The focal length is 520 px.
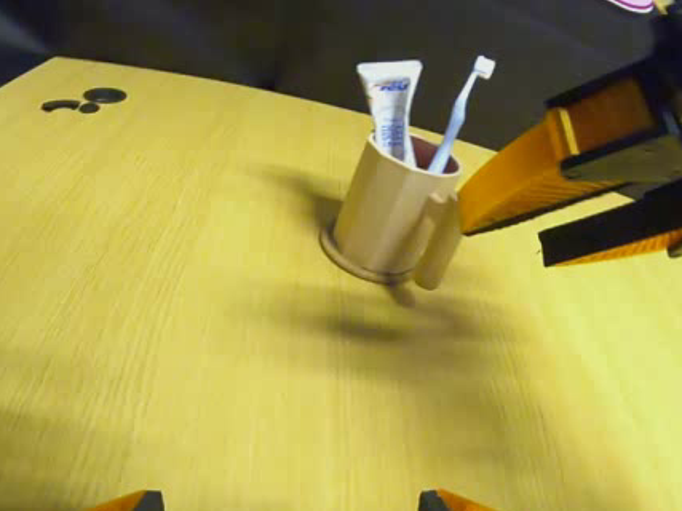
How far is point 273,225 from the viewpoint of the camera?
1.373ft

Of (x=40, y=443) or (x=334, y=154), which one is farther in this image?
(x=334, y=154)

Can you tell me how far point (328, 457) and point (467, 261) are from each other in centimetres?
27.0

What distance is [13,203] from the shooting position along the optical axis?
341 millimetres

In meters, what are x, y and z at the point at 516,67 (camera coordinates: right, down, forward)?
(0.240, -0.288, 0.622)

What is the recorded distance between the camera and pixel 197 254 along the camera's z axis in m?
0.360

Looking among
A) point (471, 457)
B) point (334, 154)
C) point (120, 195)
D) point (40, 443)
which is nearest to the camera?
point (40, 443)

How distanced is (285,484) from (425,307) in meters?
0.200

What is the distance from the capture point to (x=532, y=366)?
14.37 inches

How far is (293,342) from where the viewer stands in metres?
0.316

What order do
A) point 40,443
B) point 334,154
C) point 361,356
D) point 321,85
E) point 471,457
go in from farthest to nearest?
point 321,85, point 334,154, point 361,356, point 471,457, point 40,443

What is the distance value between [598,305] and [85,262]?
18.21 inches

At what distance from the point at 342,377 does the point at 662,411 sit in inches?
11.57

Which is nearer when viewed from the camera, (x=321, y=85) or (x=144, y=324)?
(x=144, y=324)

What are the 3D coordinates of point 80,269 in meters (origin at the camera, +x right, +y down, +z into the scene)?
(-0.173, 0.009, 0.309)

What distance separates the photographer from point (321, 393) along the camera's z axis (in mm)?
290

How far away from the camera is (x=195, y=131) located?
521 millimetres

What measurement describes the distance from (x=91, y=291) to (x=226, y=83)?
46.8 centimetres

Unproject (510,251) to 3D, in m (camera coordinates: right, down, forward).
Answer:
(0.173, -0.006, 0.502)

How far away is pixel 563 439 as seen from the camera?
308 millimetres

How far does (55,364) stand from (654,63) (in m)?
0.326

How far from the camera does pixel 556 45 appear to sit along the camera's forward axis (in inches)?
23.21

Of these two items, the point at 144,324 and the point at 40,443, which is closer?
the point at 40,443
